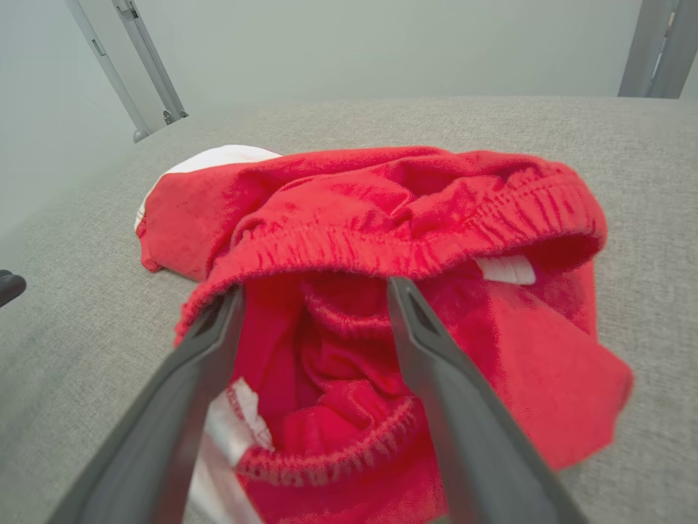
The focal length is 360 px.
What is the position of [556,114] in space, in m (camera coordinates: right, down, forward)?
(0.152, -0.109, 0.280)

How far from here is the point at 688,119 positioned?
0.820 feet

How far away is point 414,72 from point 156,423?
2.220 feet

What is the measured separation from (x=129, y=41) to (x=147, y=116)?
0.17m

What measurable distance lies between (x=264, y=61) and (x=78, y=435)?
0.75 m

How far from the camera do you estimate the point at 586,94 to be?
1.800 ft

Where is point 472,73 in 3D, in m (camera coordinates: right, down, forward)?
(0.195, -0.298, 0.588)

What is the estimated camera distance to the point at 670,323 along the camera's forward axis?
0.472 feet

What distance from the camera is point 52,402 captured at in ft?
0.58

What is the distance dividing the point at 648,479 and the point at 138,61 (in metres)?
1.07

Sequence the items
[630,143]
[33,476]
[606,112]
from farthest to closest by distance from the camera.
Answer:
[606,112]
[630,143]
[33,476]

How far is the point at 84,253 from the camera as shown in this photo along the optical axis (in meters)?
0.27

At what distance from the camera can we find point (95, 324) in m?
0.21

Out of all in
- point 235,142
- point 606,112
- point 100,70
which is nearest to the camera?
point 606,112

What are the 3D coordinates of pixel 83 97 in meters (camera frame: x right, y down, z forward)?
(-0.591, -0.370, 0.716)

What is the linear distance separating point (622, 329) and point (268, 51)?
0.76 m

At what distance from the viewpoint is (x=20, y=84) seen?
602mm

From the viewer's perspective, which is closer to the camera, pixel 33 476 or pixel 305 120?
pixel 33 476

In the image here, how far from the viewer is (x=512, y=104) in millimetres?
308

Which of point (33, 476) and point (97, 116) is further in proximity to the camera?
point (97, 116)

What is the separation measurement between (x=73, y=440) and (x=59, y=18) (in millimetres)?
866

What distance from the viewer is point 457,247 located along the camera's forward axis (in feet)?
0.37

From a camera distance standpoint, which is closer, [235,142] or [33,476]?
[33,476]
